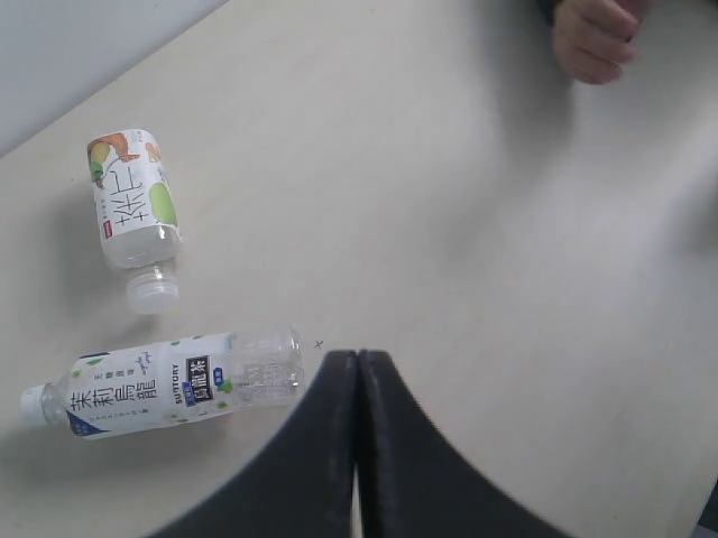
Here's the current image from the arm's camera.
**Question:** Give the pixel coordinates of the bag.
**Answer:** I don't see the bag anywhere in the frame.

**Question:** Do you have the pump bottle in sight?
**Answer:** no

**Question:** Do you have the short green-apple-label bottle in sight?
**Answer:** yes

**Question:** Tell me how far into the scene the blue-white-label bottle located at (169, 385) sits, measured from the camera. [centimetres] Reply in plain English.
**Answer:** From the viewpoint of this photo, the blue-white-label bottle located at (169, 385) is 40.2 centimetres away.

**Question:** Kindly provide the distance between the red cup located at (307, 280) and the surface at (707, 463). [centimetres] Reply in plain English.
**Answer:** I can't tell, because I don't see any red cup.

